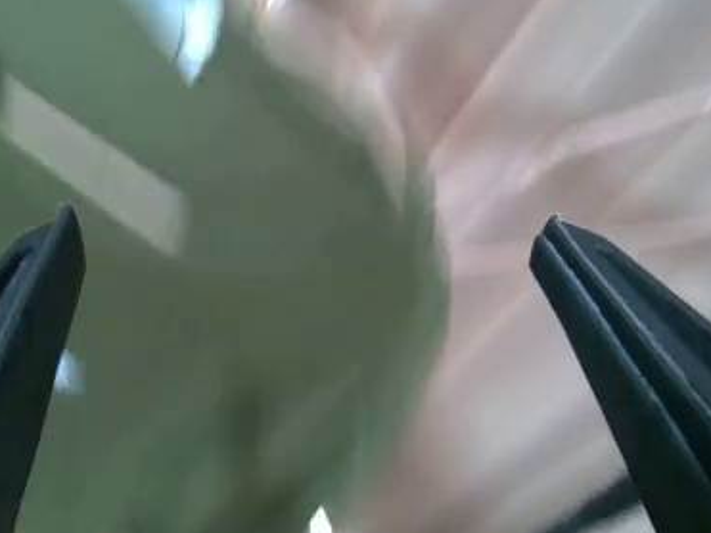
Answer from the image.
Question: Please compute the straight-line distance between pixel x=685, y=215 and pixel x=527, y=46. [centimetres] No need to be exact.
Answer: around 24 cm

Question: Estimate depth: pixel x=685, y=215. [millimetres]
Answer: around 700 mm

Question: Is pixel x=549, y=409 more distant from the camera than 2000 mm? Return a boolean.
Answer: false

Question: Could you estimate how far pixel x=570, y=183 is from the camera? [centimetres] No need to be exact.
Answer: around 73 cm

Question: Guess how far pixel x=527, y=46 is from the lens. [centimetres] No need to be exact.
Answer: around 68 cm

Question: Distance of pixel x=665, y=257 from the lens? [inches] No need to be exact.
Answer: around 29 in

